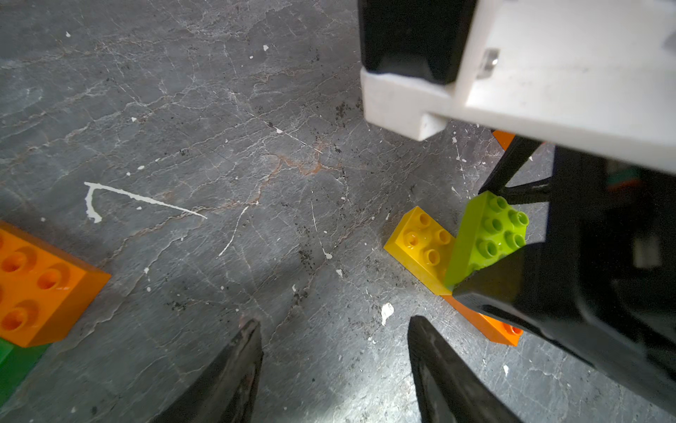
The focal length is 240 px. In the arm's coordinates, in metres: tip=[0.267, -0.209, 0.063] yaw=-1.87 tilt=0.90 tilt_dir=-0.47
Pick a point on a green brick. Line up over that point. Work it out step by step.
Green brick: at (491, 234)
Going straight down, the gripper lands at: (319, 328)
Error right in the picture ≈ 0.099 m
Error up in the picture ≈ 0.049 m
Picture right, in the arm's axes = (cos(yaw), sin(yaw)) = (cos(-1.87), sin(-1.87)) = (-0.295, -0.956)
Picture up, in the arm's axes = (-sin(yaw), cos(yaw)) = (0.956, -0.295)
Move = error right * picture right + error up * picture up = 0.099 * (-0.295, -0.956) + 0.049 * (0.956, -0.295) = (0.018, -0.109) m
Goal = tip + move = (0.267, -0.209) + (0.018, -0.109) = (0.285, -0.318) m
Length of the move = sqrt(0.018^2 + (-0.109)^2) = 0.110 m
Lined up already (within 0.02 m)? 0.110 >= 0.02, so no
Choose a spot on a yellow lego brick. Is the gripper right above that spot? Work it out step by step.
Yellow lego brick: at (419, 244)
Going straight down, the gripper lands at: (319, 328)
Error right in the picture ≈ 0.061 m
Error up in the picture ≈ 0.046 m
Picture right, in the arm's axes = (cos(yaw), sin(yaw)) = (cos(-1.87), sin(-1.87)) = (-0.295, -0.956)
Picture up, in the arm's axes = (-sin(yaw), cos(yaw)) = (0.956, -0.295)
Move = error right * picture right + error up * picture up = 0.061 * (-0.295, -0.956) + 0.046 * (0.956, -0.295) = (0.026, -0.072) m
Goal = tip + move = (0.267, -0.209) + (0.026, -0.072) = (0.293, -0.281) m
Length of the move = sqrt(0.026^2 + (-0.072)^2) = 0.077 m
Lined up (within 0.02 m)? 0.077 >= 0.02, so no
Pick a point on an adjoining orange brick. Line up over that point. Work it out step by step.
Adjoining orange brick: at (60, 289)
Going straight down, the gripper lands at: (319, 328)
Error right in the picture ≈ -0.120 m
Error up in the picture ≈ 0.017 m
Picture right, in the arm's axes = (cos(yaw), sin(yaw)) = (cos(-1.87), sin(-1.87)) = (-0.295, -0.956)
Picture up, in the arm's axes = (-sin(yaw), cos(yaw)) = (0.956, -0.295)
Move = error right * picture right + error up * picture up = -0.120 * (-0.295, -0.956) + 0.017 * (0.956, -0.295) = (0.052, 0.110) m
Goal = tip + move = (0.267, -0.209) + (0.052, 0.110) = (0.319, -0.099) m
Length of the move = sqrt(0.052^2 + 0.110^2) = 0.122 m
Lined up already (within 0.02 m)? 0.122 >= 0.02, so no
